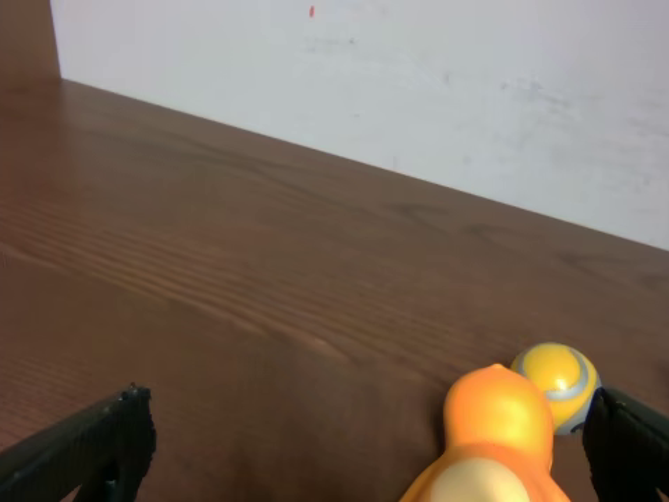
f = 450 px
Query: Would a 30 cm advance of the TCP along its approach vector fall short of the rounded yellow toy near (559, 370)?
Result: No
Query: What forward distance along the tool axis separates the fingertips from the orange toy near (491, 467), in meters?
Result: 0.068 m
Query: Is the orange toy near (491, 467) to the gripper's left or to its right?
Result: Right
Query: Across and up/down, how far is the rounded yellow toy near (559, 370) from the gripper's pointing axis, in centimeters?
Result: Right 12.2 cm, then down 11.7 cm
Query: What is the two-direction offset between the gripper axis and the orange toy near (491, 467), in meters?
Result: Right 0.058 m, then down 0.103 m
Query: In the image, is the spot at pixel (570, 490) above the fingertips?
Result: No
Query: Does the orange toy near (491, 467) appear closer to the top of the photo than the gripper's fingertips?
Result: No
